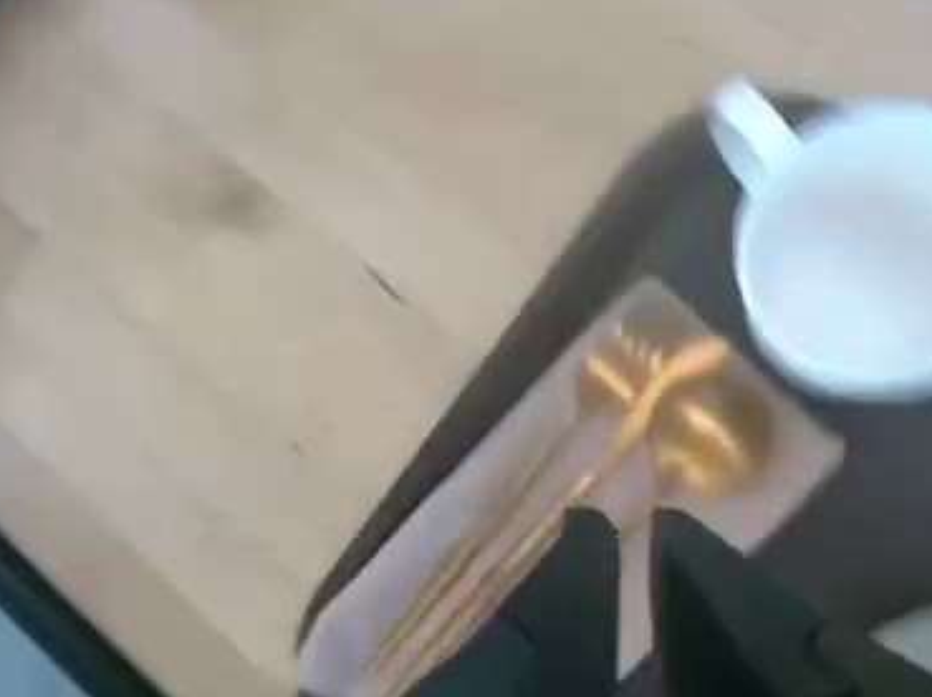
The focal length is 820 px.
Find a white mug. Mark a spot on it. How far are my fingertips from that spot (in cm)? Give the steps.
Where the fingertips would meet: at (619, 566), depth ≈ 10.9 cm
White mug: at (882, 238), depth ≈ 25.2 cm
Ahead = object depth - fingertip depth = 25.2 - 10.9 = 14.3 cm
Right of the fingertips ≈ 9.6 cm
Down from the fingertips ≈ -7.7 cm
Total distance = √(ahead² + right² + down²) = √(14.3² + 9.6² + (-7.7)²) = 18.9 cm
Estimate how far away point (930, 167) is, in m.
0.248
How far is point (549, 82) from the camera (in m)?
0.365
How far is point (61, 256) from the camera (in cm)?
42.4
